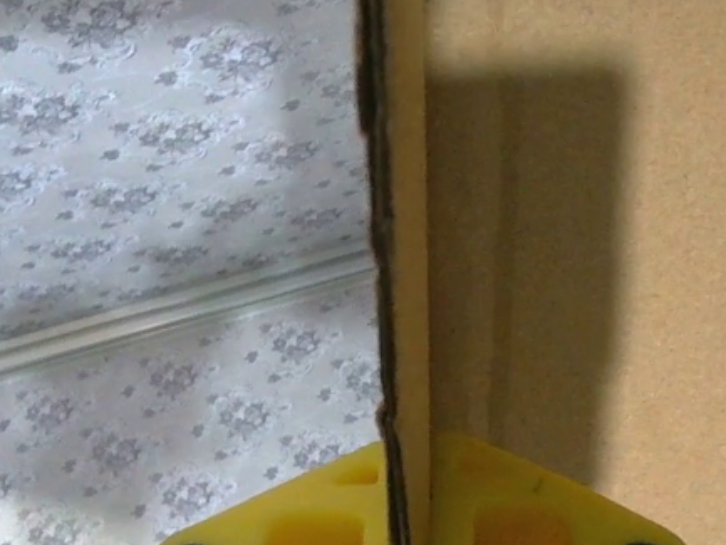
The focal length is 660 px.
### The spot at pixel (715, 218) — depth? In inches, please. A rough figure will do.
4 inches

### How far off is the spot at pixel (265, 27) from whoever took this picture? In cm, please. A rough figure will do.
38 centimeters

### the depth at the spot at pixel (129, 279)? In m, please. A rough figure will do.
0.64 meters

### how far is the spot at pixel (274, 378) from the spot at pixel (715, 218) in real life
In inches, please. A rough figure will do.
24 inches

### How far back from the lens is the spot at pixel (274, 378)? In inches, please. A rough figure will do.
27 inches

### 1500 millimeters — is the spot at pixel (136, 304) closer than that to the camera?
yep

